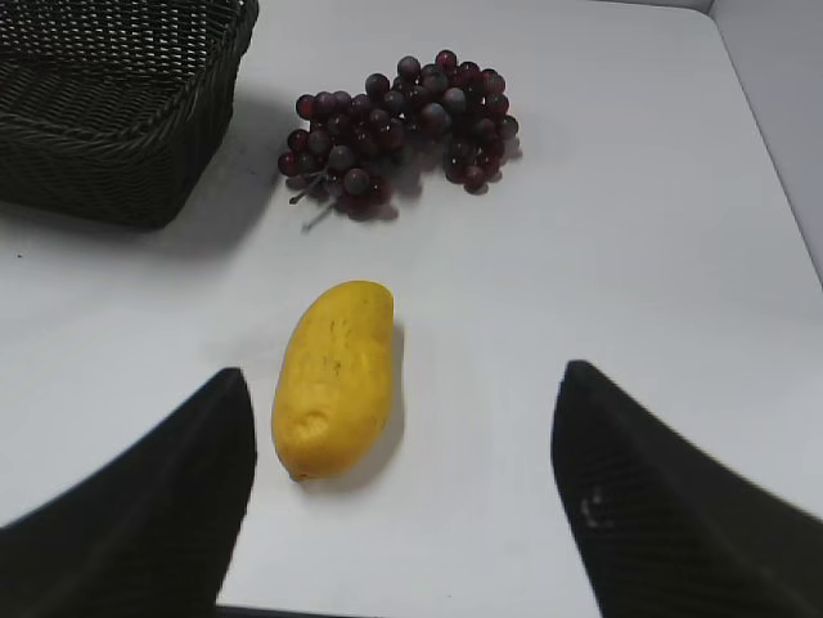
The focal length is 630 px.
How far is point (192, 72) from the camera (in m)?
0.503
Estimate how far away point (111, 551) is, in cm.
6.7
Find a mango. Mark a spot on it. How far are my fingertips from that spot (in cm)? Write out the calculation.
Where the fingertips would meet: pixel (408, 417), depth ≈ 12.1 cm
Mango: pixel (332, 376), depth ≈ 32.5 cm
Forward = object depth - fingertip depth = 32.5 - 12.1 = 20.4 cm
Right of the fingertips ≈ -4.1 cm
Down from the fingertips ≈ 2.1 cm
Straight-line distance = √(forward² + right² + down²) = √(20.4² + (-4.1)² + 2.1²) = 20.9 cm
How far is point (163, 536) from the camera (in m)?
0.081
